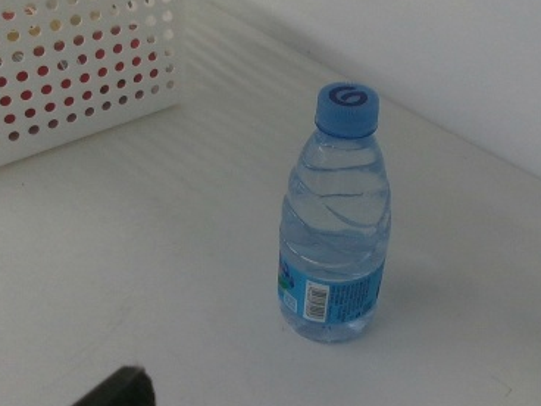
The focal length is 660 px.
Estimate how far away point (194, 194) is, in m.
0.517
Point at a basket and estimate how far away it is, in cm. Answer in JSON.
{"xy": [13, 59], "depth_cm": 46.4}
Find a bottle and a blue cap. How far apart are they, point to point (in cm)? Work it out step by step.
Bottle: pixel (337, 203), depth ≈ 35.3 cm
Blue cap: pixel (349, 103), depth ≈ 33.4 cm
Offset in the image plane ≈ 5.0 cm
Depth offset = 35.3 - 33.4 = 1.9 cm
Total distance = √(offset in the image plane² + depth offset²) = √(5.0² + 1.9²) = 5.3 cm
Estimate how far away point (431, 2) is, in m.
0.585
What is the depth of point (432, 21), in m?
0.592
